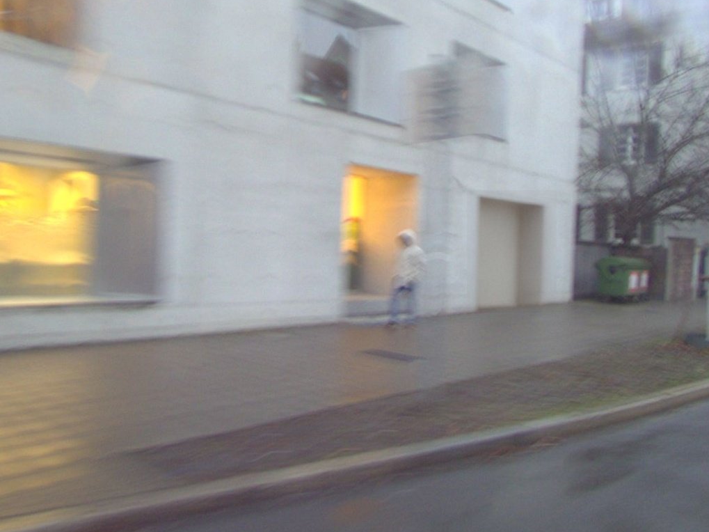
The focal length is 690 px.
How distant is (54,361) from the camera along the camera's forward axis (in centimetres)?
793

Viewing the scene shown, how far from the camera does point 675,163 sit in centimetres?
2452

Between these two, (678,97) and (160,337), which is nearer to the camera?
(160,337)

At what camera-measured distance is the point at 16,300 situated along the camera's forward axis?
885 centimetres

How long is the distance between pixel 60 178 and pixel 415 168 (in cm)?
796

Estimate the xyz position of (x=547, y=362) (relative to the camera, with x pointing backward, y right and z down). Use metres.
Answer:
(-10.21, 2.71, 1.33)

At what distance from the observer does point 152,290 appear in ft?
34.1

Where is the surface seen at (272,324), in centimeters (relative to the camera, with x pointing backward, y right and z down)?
(-1226, -149, 101)

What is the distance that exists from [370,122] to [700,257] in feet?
56.0

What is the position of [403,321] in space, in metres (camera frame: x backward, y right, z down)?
(-14.55, 0.99, 1.11)

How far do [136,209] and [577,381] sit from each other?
21.6 ft

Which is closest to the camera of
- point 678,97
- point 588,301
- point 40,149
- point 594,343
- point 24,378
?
point 24,378

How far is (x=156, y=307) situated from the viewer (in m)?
10.4

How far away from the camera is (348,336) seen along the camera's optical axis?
11413mm

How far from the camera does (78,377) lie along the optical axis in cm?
722

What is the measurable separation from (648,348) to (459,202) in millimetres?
6048

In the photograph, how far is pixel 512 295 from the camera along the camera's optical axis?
62.6 ft

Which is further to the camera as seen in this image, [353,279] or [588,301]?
[588,301]

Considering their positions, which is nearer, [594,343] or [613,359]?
[613,359]

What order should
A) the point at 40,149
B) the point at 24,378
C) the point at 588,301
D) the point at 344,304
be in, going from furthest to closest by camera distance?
the point at 588,301 → the point at 344,304 → the point at 40,149 → the point at 24,378

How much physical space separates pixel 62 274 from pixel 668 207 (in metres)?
23.1

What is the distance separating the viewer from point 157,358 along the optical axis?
27.9 feet

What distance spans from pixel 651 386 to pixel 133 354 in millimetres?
6410
